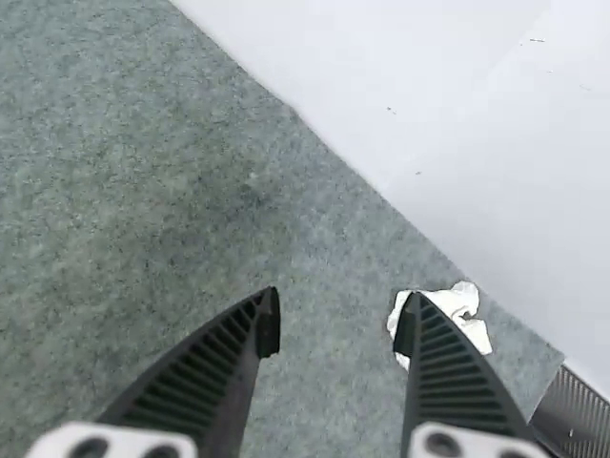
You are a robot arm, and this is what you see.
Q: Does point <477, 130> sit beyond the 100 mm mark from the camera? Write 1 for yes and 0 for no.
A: 1
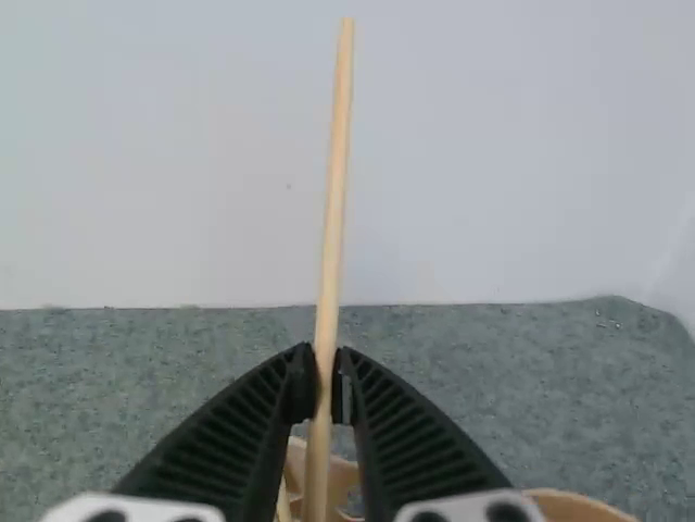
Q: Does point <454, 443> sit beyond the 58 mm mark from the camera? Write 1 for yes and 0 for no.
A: 1
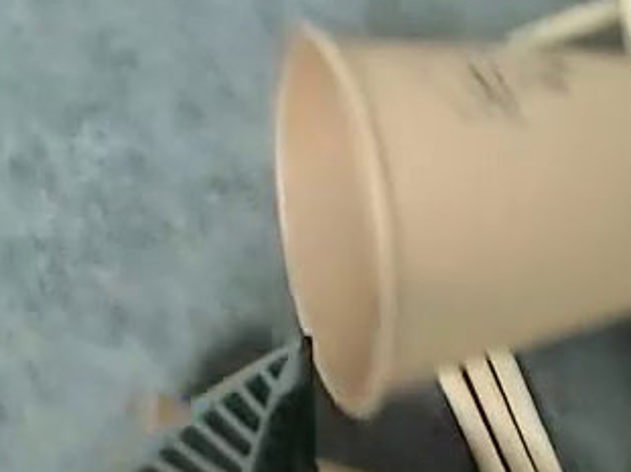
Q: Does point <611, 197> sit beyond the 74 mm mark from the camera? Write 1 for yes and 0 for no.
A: 1
